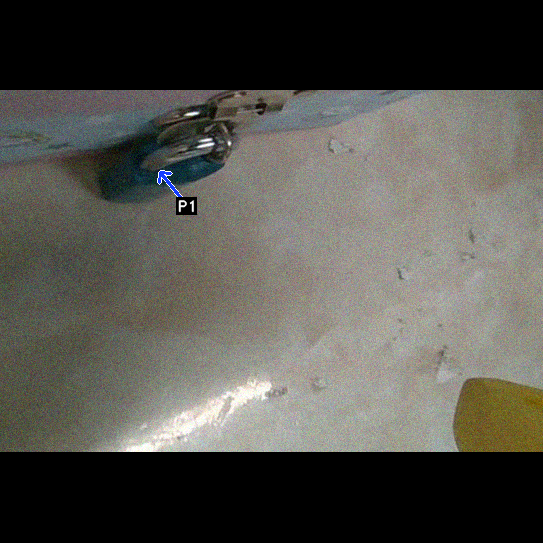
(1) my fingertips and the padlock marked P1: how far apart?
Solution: 50 mm.
